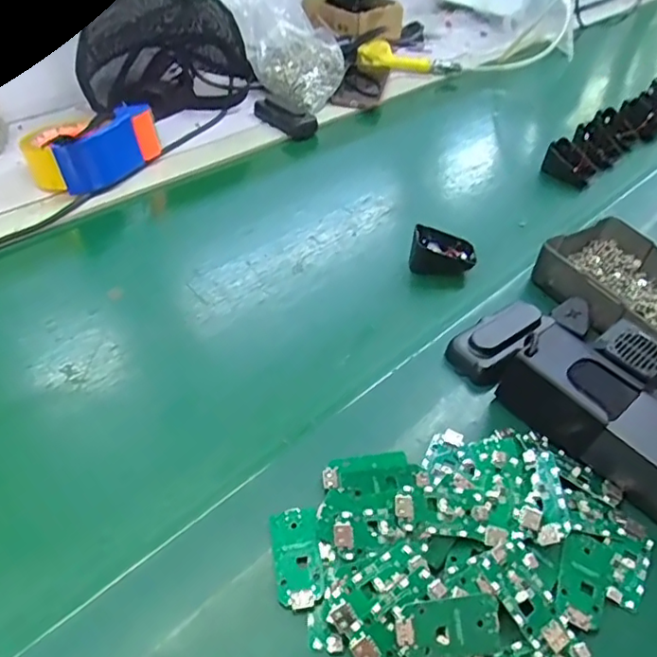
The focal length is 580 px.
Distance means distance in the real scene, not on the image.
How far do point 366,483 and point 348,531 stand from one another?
4.8 centimetres

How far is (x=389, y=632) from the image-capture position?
0.33m

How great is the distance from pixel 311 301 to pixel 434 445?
0.650ft

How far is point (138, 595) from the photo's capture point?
0.34m

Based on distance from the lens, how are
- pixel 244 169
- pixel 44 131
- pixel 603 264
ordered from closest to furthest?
pixel 603 264 < pixel 44 131 < pixel 244 169

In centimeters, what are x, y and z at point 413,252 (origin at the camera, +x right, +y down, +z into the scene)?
(8.9, -8.0, 60.6)

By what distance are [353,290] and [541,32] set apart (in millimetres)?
886

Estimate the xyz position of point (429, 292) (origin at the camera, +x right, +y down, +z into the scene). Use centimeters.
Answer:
(10.2, -3.7, 58.4)

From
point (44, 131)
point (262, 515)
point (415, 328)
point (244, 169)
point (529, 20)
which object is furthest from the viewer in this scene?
point (529, 20)

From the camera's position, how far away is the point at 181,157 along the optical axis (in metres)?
0.83

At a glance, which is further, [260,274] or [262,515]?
[260,274]

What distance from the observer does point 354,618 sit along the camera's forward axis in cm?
33.5

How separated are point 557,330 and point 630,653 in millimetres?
227

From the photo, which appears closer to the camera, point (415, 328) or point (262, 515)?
point (262, 515)

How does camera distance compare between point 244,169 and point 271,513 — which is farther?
point 244,169

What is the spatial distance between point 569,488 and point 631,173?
0.63 metres

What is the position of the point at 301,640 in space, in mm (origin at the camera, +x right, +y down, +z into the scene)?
(-16, 184, 339)

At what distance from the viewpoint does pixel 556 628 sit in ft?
1.15

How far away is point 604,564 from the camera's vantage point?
15.24 inches

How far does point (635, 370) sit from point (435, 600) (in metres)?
0.24

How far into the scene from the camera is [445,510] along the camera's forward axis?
0.39 meters

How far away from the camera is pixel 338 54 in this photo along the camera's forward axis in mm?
916

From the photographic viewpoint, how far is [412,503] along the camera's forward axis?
0.38 m
